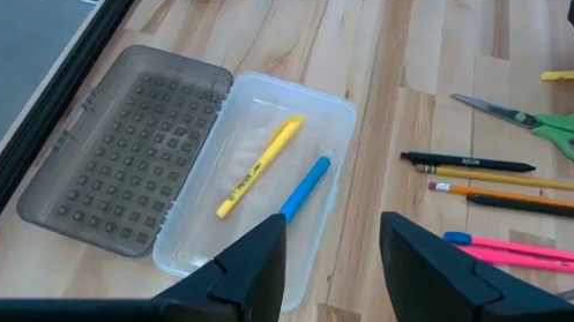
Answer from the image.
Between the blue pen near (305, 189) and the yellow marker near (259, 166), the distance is 2.1 in.
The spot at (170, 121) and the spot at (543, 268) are 16.0 in apart.
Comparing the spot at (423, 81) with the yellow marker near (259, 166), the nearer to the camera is the yellow marker near (259, 166).
